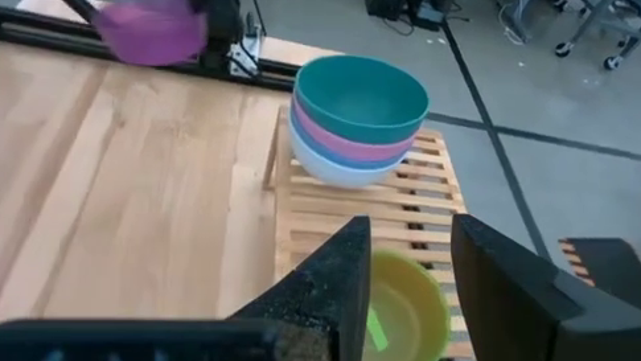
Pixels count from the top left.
Looking down the gripper's axis, the fingertips are behind the pink bowl at (361,151) by 315 millimeters.
For the fingertips to be even with the green bowl at (361,97), the arm must advance 430 millimeters.
Centering the tool tip on the green bowl at (361,97) calls for a sideways translation of 19 millimeters to the left.
In the pointing direction, the distance still to close between the jaws and the white bowl at (335,175) is 332 millimeters.
To line up with the white bowl at (335,175), the gripper must shift left.
